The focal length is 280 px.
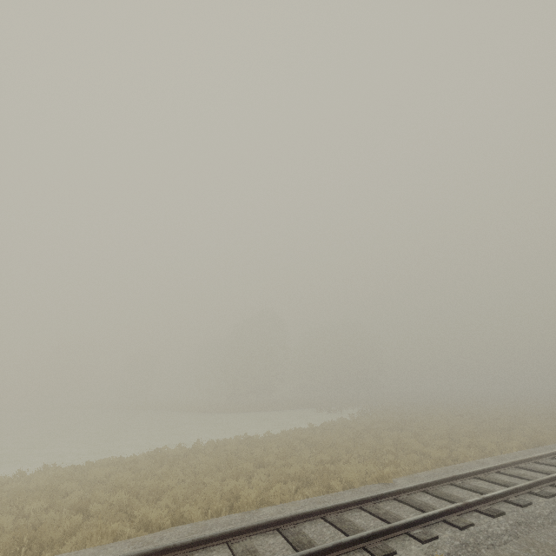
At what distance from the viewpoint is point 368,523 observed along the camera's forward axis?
266 inches

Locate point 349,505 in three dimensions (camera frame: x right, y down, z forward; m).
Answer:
(1.92, 6.08, 7.45)

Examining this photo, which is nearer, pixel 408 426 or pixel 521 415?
pixel 408 426

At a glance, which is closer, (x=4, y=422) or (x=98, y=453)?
(x=98, y=453)

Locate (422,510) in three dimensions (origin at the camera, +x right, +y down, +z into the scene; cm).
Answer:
(375, 602, 721)

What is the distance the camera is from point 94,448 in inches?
859

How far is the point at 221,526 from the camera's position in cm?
717

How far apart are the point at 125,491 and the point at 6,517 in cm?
316

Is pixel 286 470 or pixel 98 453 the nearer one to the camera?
pixel 286 470

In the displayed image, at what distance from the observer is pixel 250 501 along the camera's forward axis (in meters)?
8.33

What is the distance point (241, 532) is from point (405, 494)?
195 inches

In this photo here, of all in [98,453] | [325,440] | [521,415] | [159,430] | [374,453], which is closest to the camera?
[374,453]

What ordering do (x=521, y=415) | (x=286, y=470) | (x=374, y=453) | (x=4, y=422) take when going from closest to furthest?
(x=286, y=470) → (x=374, y=453) → (x=521, y=415) → (x=4, y=422)

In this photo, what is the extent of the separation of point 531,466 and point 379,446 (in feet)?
20.9

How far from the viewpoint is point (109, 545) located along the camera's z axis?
6512 mm

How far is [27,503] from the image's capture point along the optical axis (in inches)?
353

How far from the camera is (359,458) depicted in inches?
548

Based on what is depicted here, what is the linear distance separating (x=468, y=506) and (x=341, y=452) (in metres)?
8.05

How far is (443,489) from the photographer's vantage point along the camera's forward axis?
864 centimetres

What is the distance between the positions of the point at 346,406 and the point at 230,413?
16.7m
